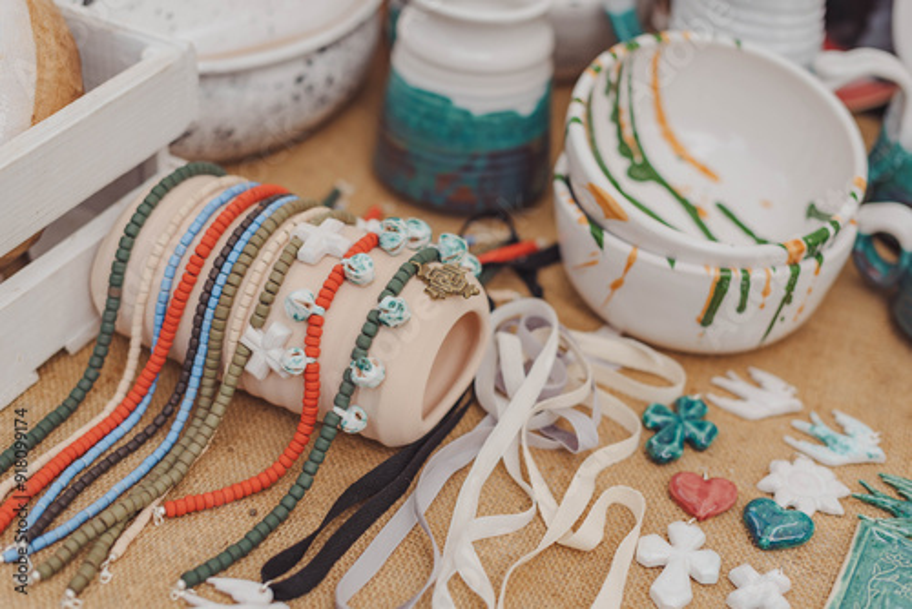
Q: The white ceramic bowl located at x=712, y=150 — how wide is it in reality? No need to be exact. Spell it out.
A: sixteen centimetres
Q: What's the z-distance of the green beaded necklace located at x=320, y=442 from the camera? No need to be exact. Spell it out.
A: sixty-three centimetres
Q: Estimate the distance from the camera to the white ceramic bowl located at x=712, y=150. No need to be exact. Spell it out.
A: eighty-one centimetres
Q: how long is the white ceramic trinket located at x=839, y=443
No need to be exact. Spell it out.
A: four centimetres
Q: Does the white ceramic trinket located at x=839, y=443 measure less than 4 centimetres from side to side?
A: yes
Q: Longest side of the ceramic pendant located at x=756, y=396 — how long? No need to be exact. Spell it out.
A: four centimetres
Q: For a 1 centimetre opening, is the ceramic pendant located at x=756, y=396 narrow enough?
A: no
